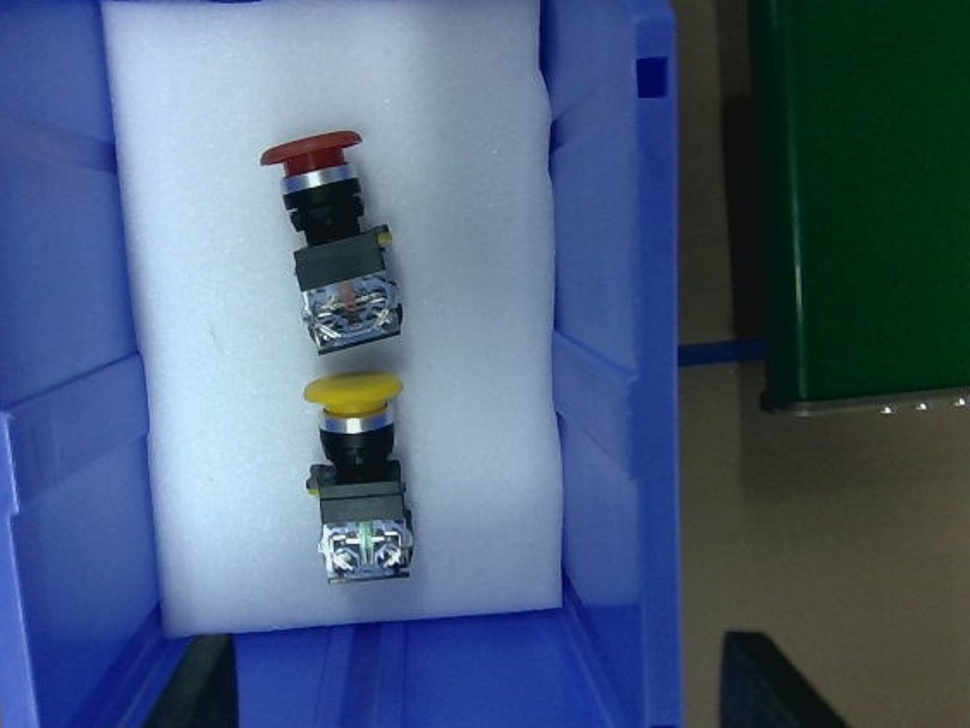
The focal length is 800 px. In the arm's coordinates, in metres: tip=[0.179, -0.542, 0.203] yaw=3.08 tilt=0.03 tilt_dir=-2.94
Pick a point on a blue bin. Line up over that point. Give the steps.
Blue bin: at (570, 687)
Spot straight below the gripper: (445, 454)
Offset right in the image ≈ 0.043 m
Offset up in the image ≈ -0.080 m
Image right, in the arm's axes = (cos(yaw), sin(yaw)) = (cos(3.08), sin(3.08)) = (-0.998, 0.062)
Image up, in the arm's axes = (-sin(yaw), cos(yaw)) = (-0.062, -0.998)
Move = offset right × image right + offset up × image up = 0.043 × (-0.998, 0.062) + (-0.080) × (-0.062, -0.998) = (-0.038, 0.083) m
Target = tip + move = (0.179, -0.542) + (-0.038, 0.083) = (0.141, -0.459) m
Distance to move = √((-0.038)² + 0.083²) = 0.091 m
Already lined up (within 0.02 m)? 0.091 ≥ 0.02, so no
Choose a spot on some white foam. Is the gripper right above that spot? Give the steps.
White foam: at (432, 76)
Spot straight below the gripper: (445, 454)
Offset right in the image ≈ -0.002 m
Offset up in the image ≈ 0.153 m
Image right, in the arm's axes = (cos(yaw), sin(yaw)) = (cos(3.08), sin(3.08)) = (-0.998, 0.062)
Image up, in the arm's axes = (-sin(yaw), cos(yaw)) = (-0.062, -0.998)
Move = offset right × image right + offset up × image up = -0.002 × (-0.998, 0.062) + 0.153 × (-0.062, -0.998) = (-0.007, -0.153) m
Target = tip + move = (0.179, -0.542) + (-0.007, -0.153) = (0.172, -0.695) m
Distance to move = √((-0.007)² + (-0.153)²) = 0.153 m
Lined up (within 0.02 m)? 0.153 ≥ 0.02, so no
